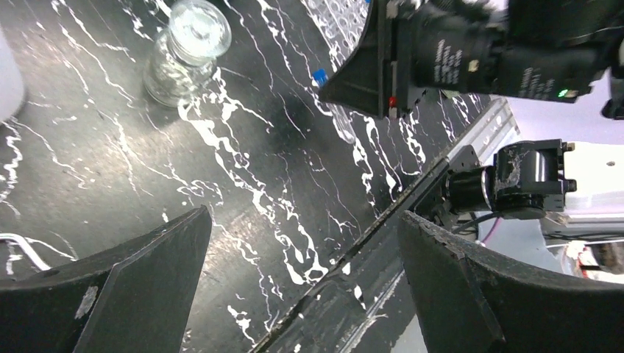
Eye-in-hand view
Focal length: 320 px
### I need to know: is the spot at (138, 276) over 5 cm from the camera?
Yes

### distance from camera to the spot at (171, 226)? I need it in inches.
5 in

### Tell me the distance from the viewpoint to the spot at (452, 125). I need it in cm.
51 cm

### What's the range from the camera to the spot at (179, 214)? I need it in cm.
26 cm

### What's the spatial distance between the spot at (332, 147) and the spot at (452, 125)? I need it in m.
0.26 m

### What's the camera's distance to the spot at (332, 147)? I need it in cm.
36 cm

